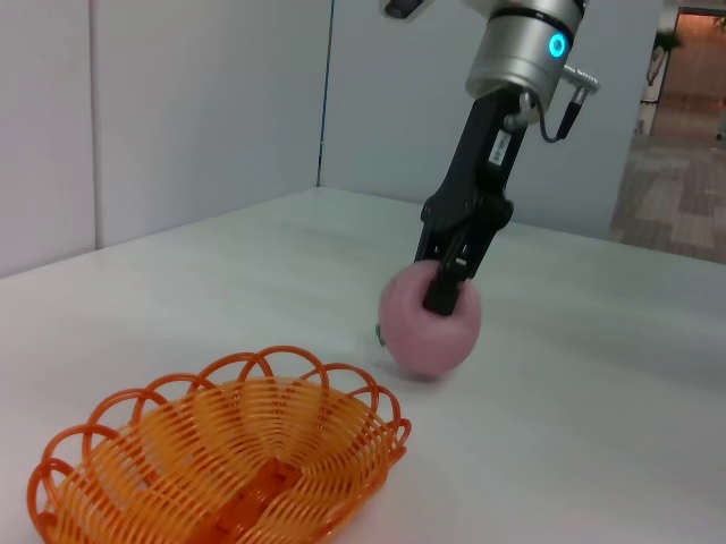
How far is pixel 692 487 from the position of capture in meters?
0.340

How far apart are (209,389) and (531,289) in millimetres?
344

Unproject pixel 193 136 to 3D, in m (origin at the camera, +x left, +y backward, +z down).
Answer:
(0.150, -0.643, -0.128)

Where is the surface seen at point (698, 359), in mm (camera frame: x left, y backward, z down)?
(-236, -481, 59)

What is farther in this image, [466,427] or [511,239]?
[511,239]

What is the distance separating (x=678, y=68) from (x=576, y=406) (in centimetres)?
338.1

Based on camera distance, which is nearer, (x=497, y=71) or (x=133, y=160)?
(x=497, y=71)

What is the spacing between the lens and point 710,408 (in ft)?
1.369

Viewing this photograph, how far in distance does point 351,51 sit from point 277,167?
16.7cm

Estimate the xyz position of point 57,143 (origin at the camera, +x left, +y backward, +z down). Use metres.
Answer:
(0.220, -0.516, -0.098)

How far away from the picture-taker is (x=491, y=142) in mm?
370

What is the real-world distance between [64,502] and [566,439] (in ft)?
0.813

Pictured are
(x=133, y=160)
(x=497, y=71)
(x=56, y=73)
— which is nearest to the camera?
(x=497, y=71)

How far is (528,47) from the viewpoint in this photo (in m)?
0.365

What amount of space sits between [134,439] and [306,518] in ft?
0.253

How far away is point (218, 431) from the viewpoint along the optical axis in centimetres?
31.1

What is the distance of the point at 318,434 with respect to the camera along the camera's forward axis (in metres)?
0.319

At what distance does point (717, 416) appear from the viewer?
0.409m

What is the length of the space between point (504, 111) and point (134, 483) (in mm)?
255

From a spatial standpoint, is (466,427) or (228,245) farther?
(228,245)

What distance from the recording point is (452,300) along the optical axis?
0.387m

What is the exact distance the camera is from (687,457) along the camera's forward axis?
14.37 inches

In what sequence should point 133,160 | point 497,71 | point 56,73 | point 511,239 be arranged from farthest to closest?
point 511,239
point 133,160
point 56,73
point 497,71
